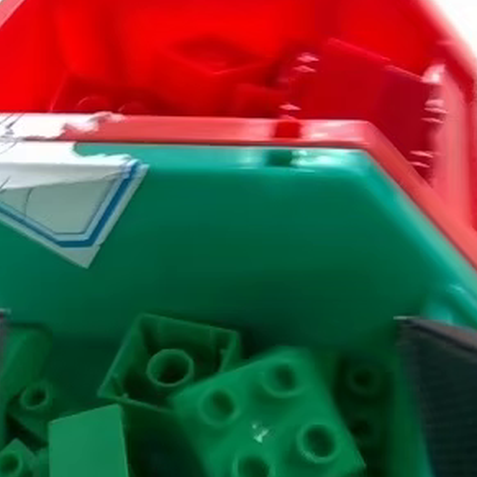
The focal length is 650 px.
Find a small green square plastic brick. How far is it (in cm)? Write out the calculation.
Pixel: (268, 436)
Edges: (202, 465), (330, 402)
Size in the image = sqrt((330 - 202)^2 + (465 - 402)^2) = 143 px
Physical size: about 3.4 cm
Distance from the camera = focal length * physical size / size in the image = 650 * 3.4 / 143 = 15.5 cm
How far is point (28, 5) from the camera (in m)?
0.245
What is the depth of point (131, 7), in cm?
25.1
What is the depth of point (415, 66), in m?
0.231
